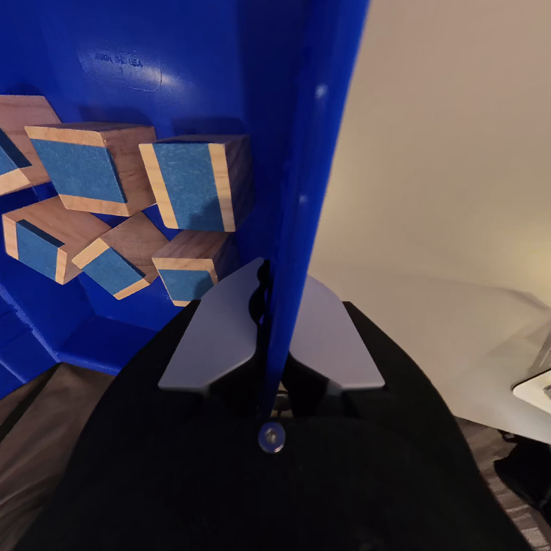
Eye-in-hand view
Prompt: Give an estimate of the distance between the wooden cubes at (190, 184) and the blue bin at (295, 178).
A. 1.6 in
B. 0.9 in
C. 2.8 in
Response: C.

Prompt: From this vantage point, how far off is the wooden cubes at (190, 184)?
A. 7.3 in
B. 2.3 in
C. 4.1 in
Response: C.

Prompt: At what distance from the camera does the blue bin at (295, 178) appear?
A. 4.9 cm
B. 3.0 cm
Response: A.

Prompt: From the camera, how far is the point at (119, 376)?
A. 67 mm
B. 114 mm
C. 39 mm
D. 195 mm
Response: A.

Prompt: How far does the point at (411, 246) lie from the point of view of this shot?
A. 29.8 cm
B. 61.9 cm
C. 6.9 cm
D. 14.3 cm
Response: A.

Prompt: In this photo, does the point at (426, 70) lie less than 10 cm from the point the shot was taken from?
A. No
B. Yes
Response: A.

